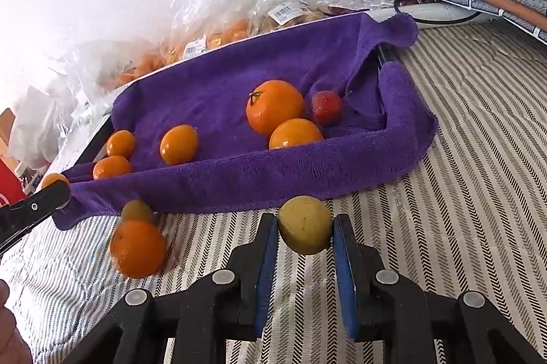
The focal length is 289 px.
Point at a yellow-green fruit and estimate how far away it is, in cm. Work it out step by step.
Location: (305, 233)
Opposite edges: (305, 195), (305, 255)
Size in pixels = 255 - 195 = 60 px
Real size ≈ 2.5 cm
Depth = focal length · real size / size in pixels = 289 · 2.5 / 60 = 12.0 cm
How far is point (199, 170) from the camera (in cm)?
16.9
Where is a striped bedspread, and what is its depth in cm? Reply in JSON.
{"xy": [510, 182], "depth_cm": 13.6}
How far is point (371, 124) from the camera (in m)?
0.19
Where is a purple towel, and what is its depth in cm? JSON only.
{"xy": [215, 93], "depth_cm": 31.1}
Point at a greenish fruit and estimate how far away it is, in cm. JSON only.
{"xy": [137, 210], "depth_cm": 18.4}
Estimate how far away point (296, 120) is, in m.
0.18
